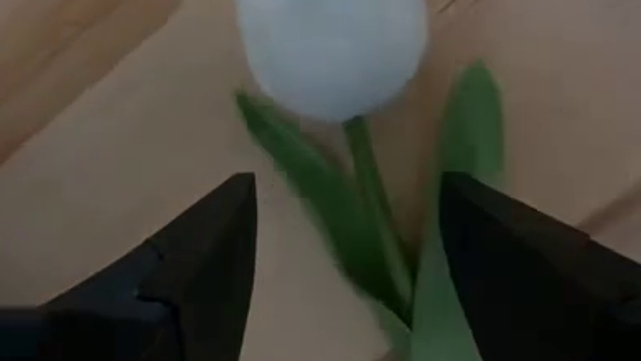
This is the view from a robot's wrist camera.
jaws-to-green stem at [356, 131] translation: right 2mm / up 8mm / forward 15mm
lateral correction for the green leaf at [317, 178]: left 7mm
